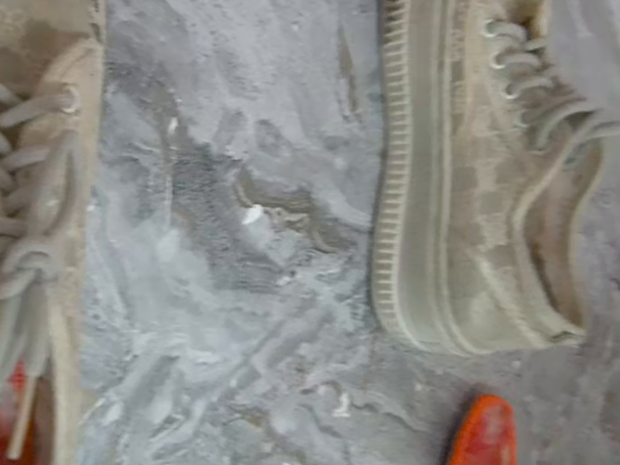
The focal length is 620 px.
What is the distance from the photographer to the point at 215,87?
295 mm

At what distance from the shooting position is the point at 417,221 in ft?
1.162

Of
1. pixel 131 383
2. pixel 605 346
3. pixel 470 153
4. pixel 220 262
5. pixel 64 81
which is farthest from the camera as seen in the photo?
pixel 605 346

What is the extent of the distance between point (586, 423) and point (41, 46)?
473 mm

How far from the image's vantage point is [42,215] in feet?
0.548

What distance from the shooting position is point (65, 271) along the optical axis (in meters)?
0.175

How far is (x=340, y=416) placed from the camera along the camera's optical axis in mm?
368

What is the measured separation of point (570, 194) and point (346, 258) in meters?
0.109

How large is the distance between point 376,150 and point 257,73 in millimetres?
90

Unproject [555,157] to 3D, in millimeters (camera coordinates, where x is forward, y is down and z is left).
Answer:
(329, -35, -108)

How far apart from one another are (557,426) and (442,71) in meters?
0.278

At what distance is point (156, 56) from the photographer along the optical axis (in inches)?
10.73

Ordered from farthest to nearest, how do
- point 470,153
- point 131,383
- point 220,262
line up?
point 470,153 > point 220,262 > point 131,383

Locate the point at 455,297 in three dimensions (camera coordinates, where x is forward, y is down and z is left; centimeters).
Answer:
(34.5, 2.8, -6.6)

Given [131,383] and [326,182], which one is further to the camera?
[326,182]

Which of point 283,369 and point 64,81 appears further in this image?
point 283,369

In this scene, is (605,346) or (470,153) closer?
(470,153)

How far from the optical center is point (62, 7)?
19.8 centimetres

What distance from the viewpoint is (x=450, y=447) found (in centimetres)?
43.4

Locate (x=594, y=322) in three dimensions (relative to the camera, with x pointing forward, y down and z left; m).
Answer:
(0.530, 0.056, -0.193)

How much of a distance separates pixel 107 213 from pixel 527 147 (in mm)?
204

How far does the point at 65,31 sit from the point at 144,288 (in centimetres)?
11.9

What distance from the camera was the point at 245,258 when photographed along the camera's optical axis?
12.48 inches
